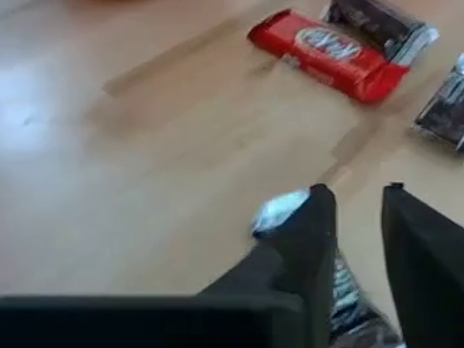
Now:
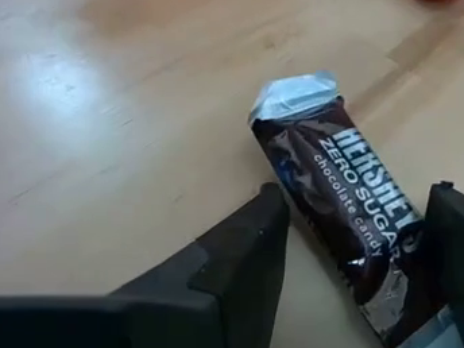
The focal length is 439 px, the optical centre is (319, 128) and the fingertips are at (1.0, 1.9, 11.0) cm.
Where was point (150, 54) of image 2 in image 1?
[148, 154]
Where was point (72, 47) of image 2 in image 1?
[84, 150]
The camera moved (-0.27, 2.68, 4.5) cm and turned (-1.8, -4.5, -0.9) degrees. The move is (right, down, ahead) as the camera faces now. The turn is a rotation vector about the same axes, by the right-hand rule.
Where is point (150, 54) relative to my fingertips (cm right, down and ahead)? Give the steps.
In image 1: (148, 154)
Lens distortion: small
With the camera's turn undone = (148, 154) rotated by (1.8, 4.5, 0.9) degrees = (187, 137)
Parallax in y = 137 - 54 = 83 px
Pixels from centre = 137 - 128 = 9 px
Depth = (focal length * move down - pixels from centre * move ahead) / parallax = (439 * 2.68 - 9 * 4.5) / 83 = (1176.52 - 40.5) / 83 = 1136.02 / 83 = 13.7 cm
Right of the camera = (x - centre x) * depth / focal length = (150 - 319) * 13.7 / 439 = -5.3 cm
Down from the camera = (y - centre y) * depth / focal length = (54 - 128) * 13.7 / 439 = -2.3 cm
Offset = (right, down, depth) - fingertips = (-5.3, -2.3, 13.7) - (1.0, 1.9, 11.0) = (-6.3, -4.2, 2.7) cm
Between the fingers? no
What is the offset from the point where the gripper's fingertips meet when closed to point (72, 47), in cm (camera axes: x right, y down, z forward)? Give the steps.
In image 1: (84, 150)
Lens distortion: small
With the camera's turn undone = (84, 150) rotated by (1.8, 4.5, 0.9) degrees = (127, 132)
Parallax in y = 132 - 47 = 85 px
Pixels from centre = 132 - 128 = 4 px
Depth = (focal length * move down - pixels from centre * move ahead) / parallax = (439 * 2.68 - 4 * 4.5) / 85 = (1176.52 - 18) / 85 = 1158.52 / 85 = 13.6 cm
Right of the camera = (x - centre x) * depth / focal length = (72 - 319) * 13.6 / 439 = -7.7 cm
Down from the camera = (y - centre y) * depth / focal length = (47 - 128) * 13.6 / 439 = -2.5 cm
Offset = (right, down, depth) - fingertips = (-7.7, -2.5, 13.6) - (1.0, 1.9, 11.0) = (-8.7, -4.4, 2.6) cm
Between the fingers? no
